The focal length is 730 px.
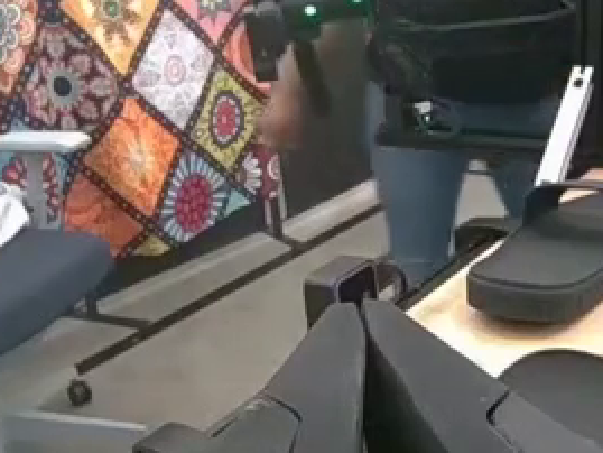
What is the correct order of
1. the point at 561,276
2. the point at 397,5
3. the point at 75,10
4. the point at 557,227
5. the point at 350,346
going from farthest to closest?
the point at 75,10, the point at 397,5, the point at 557,227, the point at 561,276, the point at 350,346

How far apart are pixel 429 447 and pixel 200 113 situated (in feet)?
8.662

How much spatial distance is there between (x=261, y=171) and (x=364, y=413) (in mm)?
2864

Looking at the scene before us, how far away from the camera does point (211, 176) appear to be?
2735mm

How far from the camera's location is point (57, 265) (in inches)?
58.62

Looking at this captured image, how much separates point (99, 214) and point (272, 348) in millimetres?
756

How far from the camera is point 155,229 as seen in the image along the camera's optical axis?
8.552 feet

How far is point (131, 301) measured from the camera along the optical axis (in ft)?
8.355

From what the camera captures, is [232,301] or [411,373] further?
[232,301]

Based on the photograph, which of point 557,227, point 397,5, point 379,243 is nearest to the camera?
point 557,227

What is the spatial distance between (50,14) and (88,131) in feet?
1.247

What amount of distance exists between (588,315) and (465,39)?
46.2cm

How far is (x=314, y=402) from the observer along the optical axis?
7.3cm

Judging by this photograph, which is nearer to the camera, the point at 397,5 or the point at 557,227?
the point at 557,227

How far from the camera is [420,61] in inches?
35.49

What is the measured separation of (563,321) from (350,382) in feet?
1.431

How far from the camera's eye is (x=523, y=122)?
892 millimetres

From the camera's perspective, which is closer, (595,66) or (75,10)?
(595,66)

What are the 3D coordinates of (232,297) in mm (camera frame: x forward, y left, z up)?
(2539, 243, -244)

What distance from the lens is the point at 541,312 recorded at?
0.472 m

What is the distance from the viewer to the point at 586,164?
77.6cm

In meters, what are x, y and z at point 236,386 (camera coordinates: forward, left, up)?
(2.015, 0.180, -0.440)

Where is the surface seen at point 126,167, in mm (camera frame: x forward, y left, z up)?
(2465, 596, 203)
